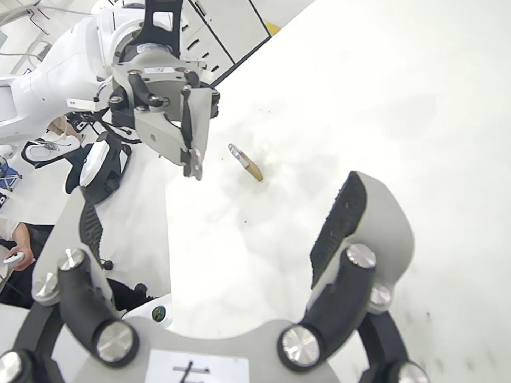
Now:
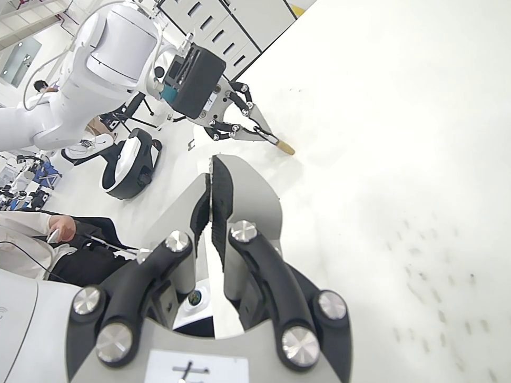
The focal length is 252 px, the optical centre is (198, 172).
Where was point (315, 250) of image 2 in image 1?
[280, 278]
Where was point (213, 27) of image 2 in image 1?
[188, 35]
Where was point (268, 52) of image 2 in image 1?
[242, 67]
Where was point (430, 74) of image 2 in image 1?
[394, 105]
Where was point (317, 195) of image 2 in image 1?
[283, 220]
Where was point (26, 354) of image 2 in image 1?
out of view
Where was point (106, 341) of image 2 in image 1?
on the gripper
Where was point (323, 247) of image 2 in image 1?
[288, 275]
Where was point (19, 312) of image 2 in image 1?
out of view
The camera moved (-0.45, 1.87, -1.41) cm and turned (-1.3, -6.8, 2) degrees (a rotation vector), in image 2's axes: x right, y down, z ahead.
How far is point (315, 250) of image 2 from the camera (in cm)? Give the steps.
In image 1: (280, 278)
Lens distortion: small
Corrected for the turn = (280, 278) rotated by (1.3, 6.8, -2) degrees = (317, 273)
Shift in y = 273 − 250 = 23 px
Pixels from centre = 273 − 172 = 101 px
Depth = (focal length × move down − pixels from centre × move ahead) ÷ shift = (252 × 1.87 − 101 × (-1.41)) ÷ 23 = (471.24 − (-142.41)) ÷ 23 = 613.65 ÷ 23 = 26.7 cm
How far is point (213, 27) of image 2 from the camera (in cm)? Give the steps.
In image 1: (188, 35)
Lens distortion: small
Corrected for the turn = (188, 35) rotated by (1.3, 6.8, -2) degrees = (213, 27)
Shift in x = 213 − 213 = 0 px, too small to triangulate
Depth ≈ 218.6 cm
